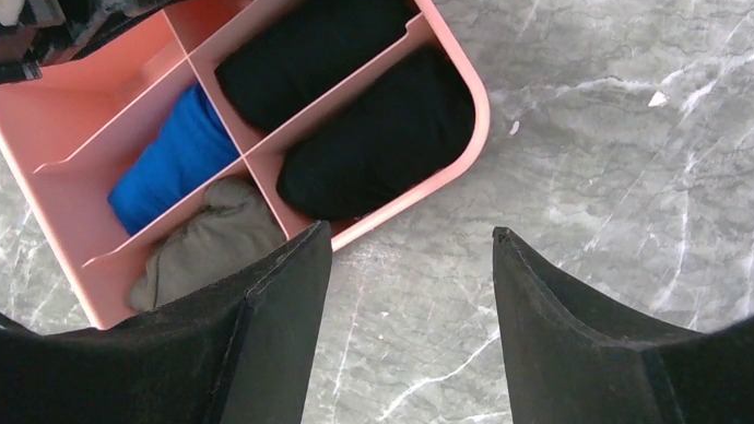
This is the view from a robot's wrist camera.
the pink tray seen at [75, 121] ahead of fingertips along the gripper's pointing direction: 13.5 centimeters.
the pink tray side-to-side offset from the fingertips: Left: 21.7 centimeters.
